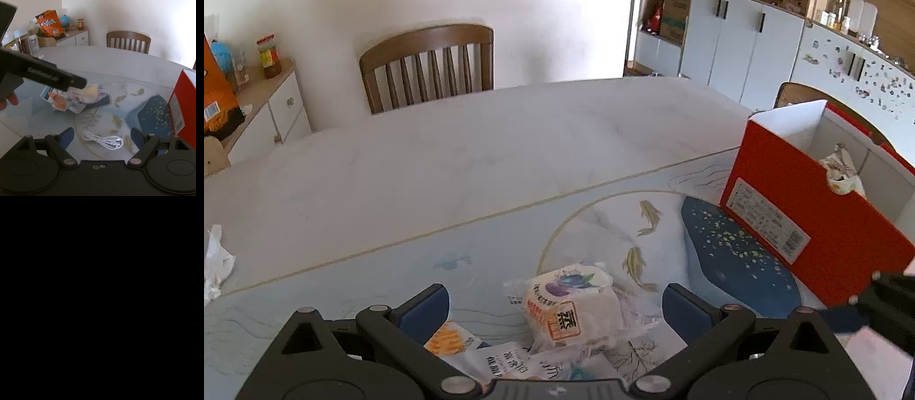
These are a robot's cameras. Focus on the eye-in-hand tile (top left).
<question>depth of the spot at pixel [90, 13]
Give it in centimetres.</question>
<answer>The estimated depth of the spot at pixel [90, 13] from the camera is 100.2 centimetres.</answer>
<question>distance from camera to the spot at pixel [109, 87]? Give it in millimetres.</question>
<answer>The distance from the camera to the spot at pixel [109, 87] is 328 millimetres.</answer>
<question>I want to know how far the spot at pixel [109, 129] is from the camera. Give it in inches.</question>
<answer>The spot at pixel [109, 129] lies at roughly 8.7 inches from the camera.</answer>
